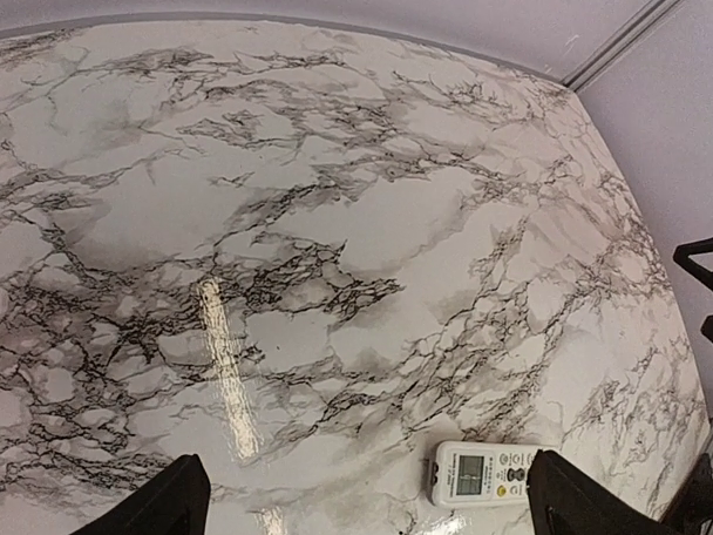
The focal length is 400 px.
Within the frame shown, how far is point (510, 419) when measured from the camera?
30.3 cm

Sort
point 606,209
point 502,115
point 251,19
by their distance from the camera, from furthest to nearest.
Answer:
point 606,209 > point 502,115 > point 251,19

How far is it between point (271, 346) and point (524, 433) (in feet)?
0.751

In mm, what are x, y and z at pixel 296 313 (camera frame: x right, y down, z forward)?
(-41, 31, 267)

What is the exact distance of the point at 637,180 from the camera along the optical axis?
1.956 ft

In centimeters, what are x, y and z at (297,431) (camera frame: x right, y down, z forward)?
(-3.8, 10.4, 23.7)

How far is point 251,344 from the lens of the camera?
24.7 centimetres

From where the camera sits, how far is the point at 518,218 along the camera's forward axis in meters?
0.404

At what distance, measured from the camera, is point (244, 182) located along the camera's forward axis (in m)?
0.289

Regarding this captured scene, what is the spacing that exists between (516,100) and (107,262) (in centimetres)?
55.0

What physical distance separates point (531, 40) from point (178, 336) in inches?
26.41

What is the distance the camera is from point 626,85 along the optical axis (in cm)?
59.0

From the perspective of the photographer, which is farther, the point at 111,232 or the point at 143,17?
the point at 143,17

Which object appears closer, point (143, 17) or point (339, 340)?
point (339, 340)

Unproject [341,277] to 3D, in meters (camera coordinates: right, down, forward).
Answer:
(-0.011, 0.007, 0.292)

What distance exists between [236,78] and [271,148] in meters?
0.089

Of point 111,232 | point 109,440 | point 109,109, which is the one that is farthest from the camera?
point 109,109

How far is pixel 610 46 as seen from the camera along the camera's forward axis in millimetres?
576

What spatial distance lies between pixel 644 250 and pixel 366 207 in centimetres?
50.5

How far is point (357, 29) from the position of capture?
1.411 ft

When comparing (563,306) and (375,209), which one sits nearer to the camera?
(375,209)

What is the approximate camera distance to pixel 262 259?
0.892ft

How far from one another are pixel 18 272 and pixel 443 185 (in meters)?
0.365
